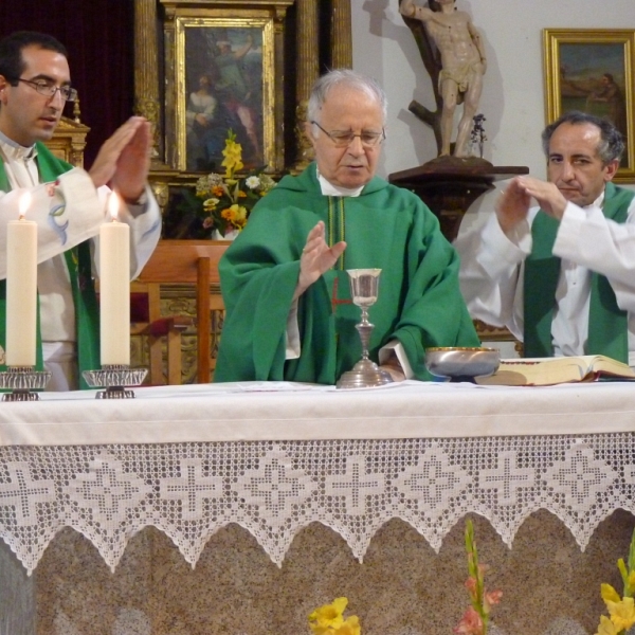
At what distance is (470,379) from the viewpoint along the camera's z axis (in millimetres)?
5129

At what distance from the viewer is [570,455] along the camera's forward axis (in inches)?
157

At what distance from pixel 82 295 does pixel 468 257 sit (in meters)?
1.26

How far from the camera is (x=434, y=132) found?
15.8 meters

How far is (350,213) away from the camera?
20.5ft

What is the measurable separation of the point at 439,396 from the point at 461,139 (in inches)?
451

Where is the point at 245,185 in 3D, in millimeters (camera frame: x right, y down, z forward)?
(-440, -799, 13594)

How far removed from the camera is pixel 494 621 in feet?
14.0

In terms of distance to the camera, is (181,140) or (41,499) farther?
(181,140)

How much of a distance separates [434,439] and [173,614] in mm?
613

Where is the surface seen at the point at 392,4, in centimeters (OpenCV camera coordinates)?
(53, -223, 1597)

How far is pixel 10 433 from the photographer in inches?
148

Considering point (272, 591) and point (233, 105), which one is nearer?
point (272, 591)

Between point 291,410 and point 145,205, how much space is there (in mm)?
2535

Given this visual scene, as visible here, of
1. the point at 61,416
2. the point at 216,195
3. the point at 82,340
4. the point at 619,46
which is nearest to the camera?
the point at 61,416

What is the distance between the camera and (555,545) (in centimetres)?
429

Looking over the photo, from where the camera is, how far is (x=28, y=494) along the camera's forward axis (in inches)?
150

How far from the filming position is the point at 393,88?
15.9 m

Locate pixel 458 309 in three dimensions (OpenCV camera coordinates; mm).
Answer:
(366, -21, 5812)

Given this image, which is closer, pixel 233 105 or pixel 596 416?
pixel 596 416

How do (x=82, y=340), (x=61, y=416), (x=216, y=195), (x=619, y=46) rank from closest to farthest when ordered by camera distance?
(x=61, y=416) < (x=82, y=340) < (x=216, y=195) < (x=619, y=46)

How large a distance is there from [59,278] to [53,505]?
102 inches

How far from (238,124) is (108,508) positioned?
38.1 feet
